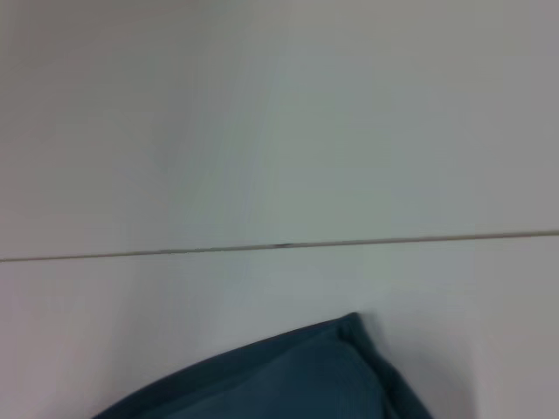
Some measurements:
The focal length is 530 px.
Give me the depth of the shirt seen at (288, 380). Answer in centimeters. 36.2 centimeters
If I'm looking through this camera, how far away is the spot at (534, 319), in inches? 13.2 inches
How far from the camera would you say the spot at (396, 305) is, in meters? 0.370 meters
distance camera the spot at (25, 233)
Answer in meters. 0.534 meters
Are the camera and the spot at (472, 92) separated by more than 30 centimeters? Yes
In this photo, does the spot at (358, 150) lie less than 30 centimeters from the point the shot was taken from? No
